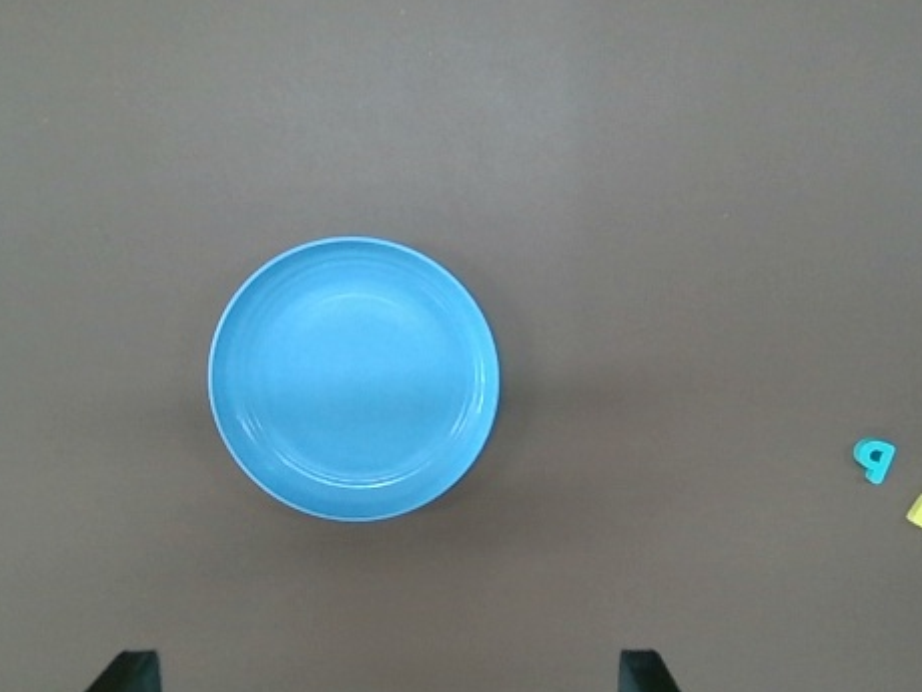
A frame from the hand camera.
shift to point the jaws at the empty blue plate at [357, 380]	5 cm to the left and 2 cm up
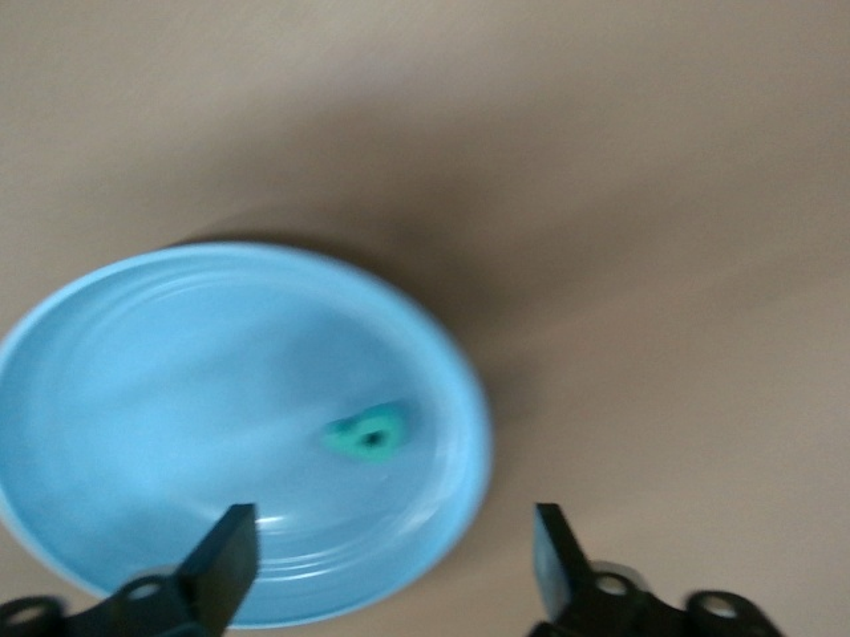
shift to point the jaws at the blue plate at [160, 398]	10 cm to the left and 3 cm up
